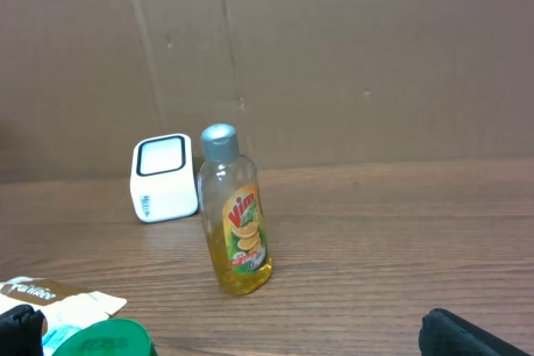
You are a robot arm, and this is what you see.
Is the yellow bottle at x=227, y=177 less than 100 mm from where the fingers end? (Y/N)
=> N
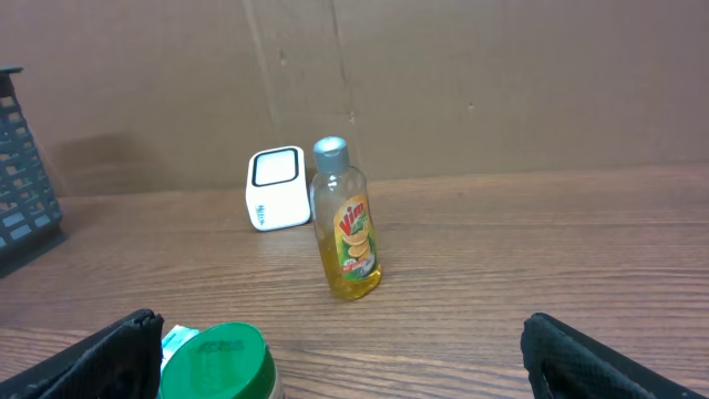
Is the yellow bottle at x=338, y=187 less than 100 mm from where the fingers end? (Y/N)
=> N
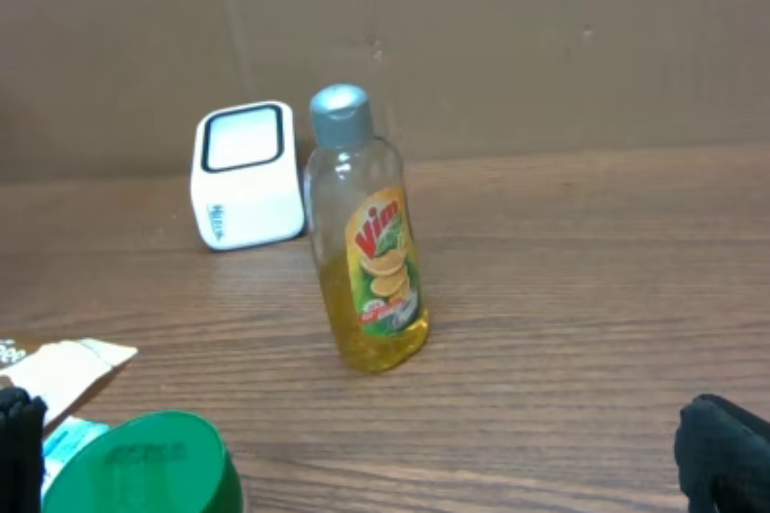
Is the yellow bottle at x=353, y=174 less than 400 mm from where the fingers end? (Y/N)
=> Y
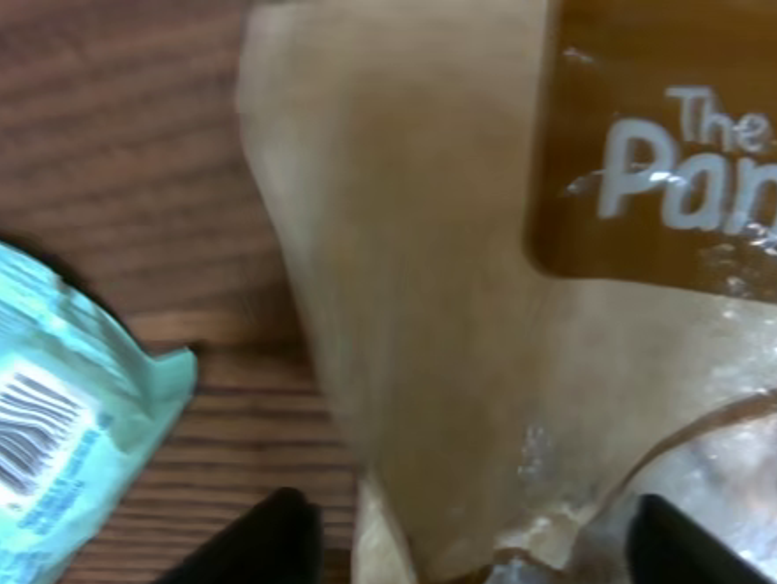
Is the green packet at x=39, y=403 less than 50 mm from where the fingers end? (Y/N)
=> N
